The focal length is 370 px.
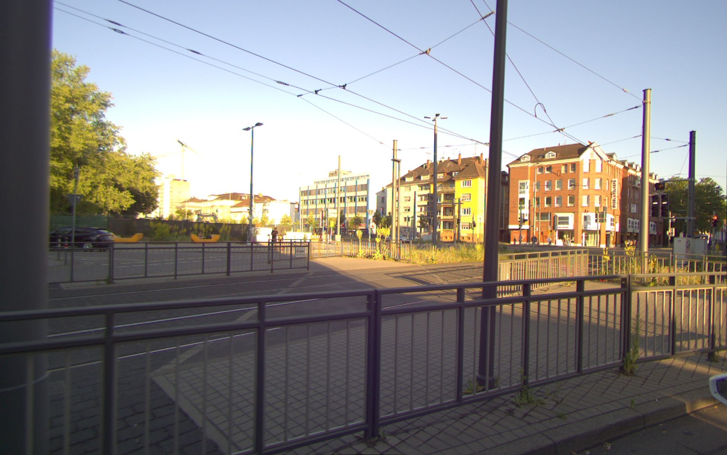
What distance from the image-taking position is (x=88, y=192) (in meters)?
48.9

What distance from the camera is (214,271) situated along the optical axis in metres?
11.0

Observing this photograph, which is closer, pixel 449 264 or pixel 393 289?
pixel 393 289

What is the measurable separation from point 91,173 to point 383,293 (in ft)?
176

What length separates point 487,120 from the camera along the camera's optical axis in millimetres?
3130

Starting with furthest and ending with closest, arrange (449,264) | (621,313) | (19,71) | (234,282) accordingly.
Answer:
(449,264) > (234,282) > (621,313) > (19,71)

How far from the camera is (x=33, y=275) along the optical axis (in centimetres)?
211

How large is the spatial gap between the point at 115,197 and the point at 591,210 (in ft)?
268

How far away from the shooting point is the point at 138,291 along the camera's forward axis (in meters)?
7.78

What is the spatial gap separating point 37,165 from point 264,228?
161 feet

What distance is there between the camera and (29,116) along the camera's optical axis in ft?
6.90

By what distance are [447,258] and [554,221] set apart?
6733cm

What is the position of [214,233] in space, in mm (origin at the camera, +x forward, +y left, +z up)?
(40753, 16558, -324)

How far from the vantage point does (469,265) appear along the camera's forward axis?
15411 millimetres

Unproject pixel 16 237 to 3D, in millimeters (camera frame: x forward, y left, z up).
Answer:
(2040, 1916, -38)

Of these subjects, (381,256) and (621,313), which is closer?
(621,313)

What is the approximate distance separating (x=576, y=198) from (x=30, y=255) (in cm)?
8424

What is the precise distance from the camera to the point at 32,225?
7.05 ft

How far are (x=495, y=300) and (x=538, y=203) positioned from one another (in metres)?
79.4

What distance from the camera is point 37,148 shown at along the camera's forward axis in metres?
2.14

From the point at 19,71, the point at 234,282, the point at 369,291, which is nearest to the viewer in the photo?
the point at 19,71

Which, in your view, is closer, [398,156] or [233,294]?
[233,294]

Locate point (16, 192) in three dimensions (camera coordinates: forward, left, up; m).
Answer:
(2.06, 1.93, 0.20)
